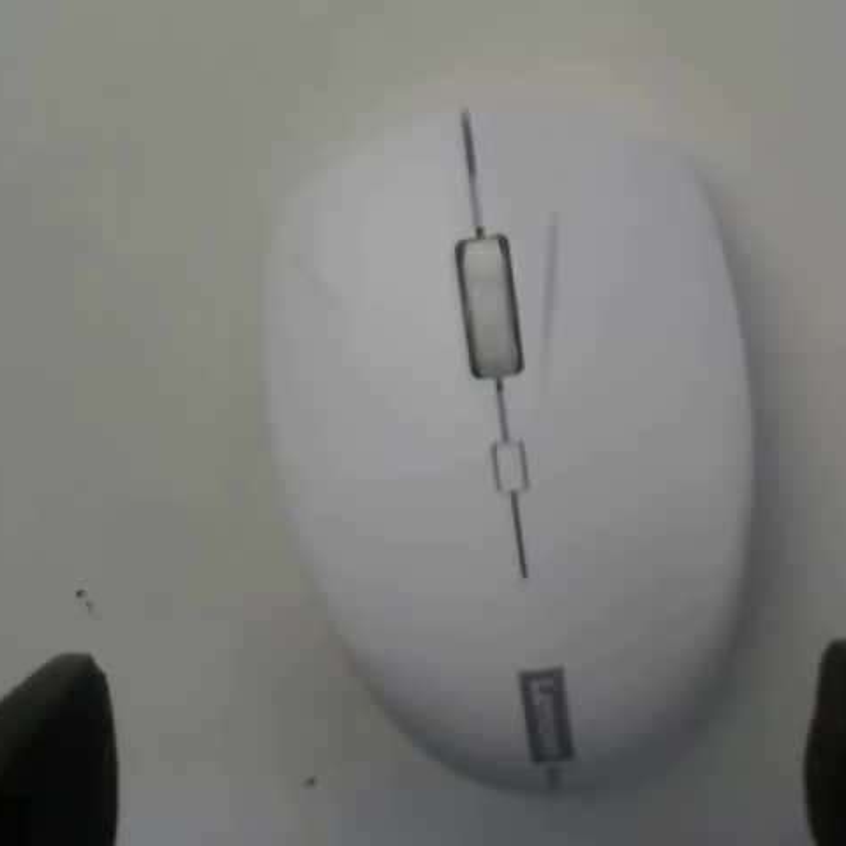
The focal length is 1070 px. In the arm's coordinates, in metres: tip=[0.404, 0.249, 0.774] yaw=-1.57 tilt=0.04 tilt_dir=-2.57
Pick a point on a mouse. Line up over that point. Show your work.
Mouse: pixel (508, 379)
Where the gripper would land: (448, 644)
Gap right in the image ≈ 0.007 m
Gap up in the image ≈ 0.033 m
Image right, in the arm's axes = (cos(yaw), sin(yaw)) = (cos(-1.57), sin(-1.57)) = (0.001, -1.000)
Image up, in the arm's axes = (-sin(yaw), cos(yaw)) = (1.000, 0.001)
Move = gap right · image right + gap up · image up = 0.007 · (0.001, -1.000) + 0.033 · (1.000, 0.001) = (0.033, -0.007) m
Goal = tip + move = (0.404, 0.249) + (0.033, -0.007) = (0.437, 0.242) m
Distance to move = √(0.033² + (-0.007)²) = 0.034 m
Lined up before moving (within 0.02 m)? 0.034 ≥ 0.02, so no
